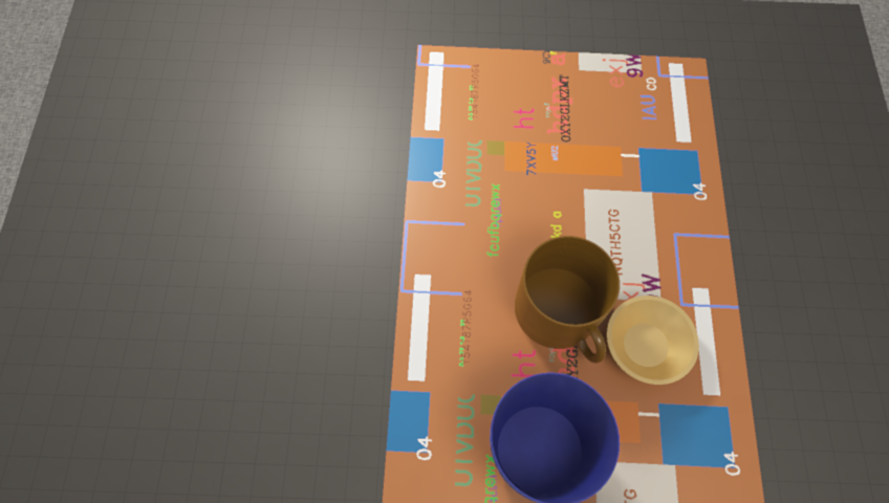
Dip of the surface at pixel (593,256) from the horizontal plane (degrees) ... 90
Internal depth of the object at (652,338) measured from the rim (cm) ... 2.5
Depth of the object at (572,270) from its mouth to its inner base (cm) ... 8.8
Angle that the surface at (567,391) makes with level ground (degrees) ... 83
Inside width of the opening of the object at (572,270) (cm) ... 9.6
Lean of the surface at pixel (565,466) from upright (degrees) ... 90
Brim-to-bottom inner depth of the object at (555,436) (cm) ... 9.8
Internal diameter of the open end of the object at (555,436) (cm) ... 11.7
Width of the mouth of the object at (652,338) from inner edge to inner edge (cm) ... 9.1
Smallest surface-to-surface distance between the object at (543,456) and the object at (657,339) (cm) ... 6.8
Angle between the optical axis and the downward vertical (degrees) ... 23
